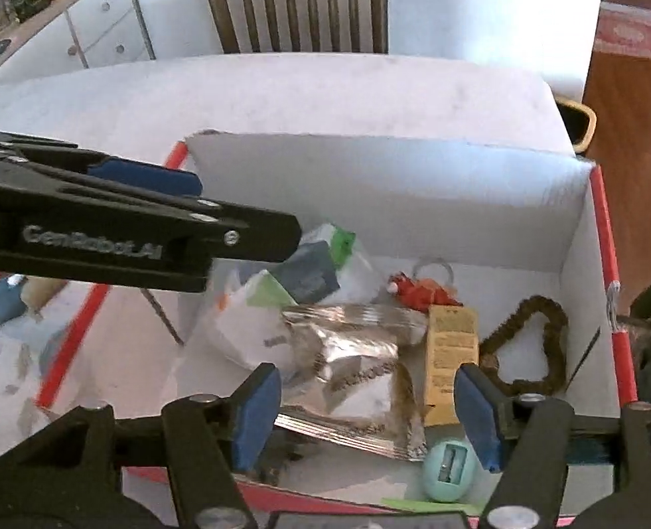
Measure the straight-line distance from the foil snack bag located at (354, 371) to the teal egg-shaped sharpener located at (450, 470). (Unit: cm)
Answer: 7.8 cm.
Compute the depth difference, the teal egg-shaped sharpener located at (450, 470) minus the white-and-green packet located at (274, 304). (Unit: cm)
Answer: -5.8 cm.
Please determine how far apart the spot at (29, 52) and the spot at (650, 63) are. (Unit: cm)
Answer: 242.0 cm.
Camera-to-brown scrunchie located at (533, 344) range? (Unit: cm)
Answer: 30.8 cm.
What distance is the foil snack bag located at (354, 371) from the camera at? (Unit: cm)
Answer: 27.5 cm.
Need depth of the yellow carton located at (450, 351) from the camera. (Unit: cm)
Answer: 28.1 cm.
